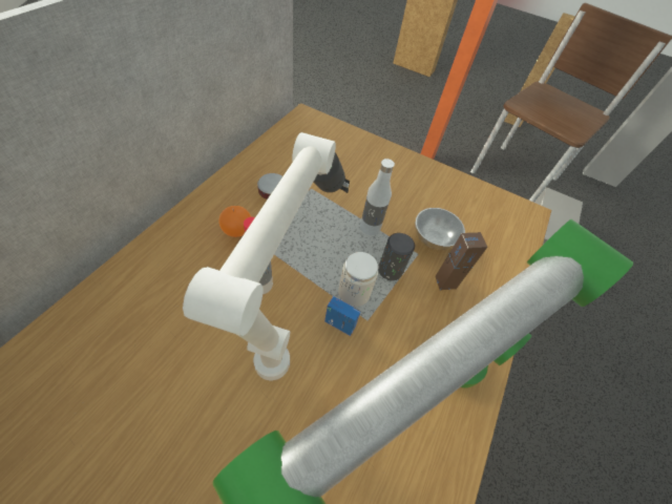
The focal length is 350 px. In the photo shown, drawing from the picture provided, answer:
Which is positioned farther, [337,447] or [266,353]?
[266,353]

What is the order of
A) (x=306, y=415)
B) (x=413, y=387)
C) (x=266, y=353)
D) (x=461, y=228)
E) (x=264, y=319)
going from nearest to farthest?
(x=413, y=387) < (x=264, y=319) < (x=266, y=353) < (x=306, y=415) < (x=461, y=228)

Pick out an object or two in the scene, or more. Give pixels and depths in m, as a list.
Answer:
- jar (358, 278): 0.753 m
- bowl (438, 228): 1.022 m
- box (341, 315): 0.758 m

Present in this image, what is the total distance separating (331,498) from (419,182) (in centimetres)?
88.1

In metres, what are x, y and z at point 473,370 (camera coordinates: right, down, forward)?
(0.153, 0.132, 0.396)

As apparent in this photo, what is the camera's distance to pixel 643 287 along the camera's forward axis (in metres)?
1.815

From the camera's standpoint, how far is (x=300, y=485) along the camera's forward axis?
34.0cm

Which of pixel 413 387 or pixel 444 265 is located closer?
pixel 413 387

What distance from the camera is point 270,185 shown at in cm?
101.8

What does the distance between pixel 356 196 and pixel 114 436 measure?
809 millimetres

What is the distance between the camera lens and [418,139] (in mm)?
2365

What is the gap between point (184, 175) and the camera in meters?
1.026

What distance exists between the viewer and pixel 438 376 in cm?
38.2

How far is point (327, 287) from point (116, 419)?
501 mm

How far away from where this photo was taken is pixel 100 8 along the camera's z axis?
63.9cm

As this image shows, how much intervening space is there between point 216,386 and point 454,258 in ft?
1.924

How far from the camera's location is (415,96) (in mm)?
2678

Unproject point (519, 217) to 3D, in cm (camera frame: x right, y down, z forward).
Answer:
(56.4, -10.5, 109.0)
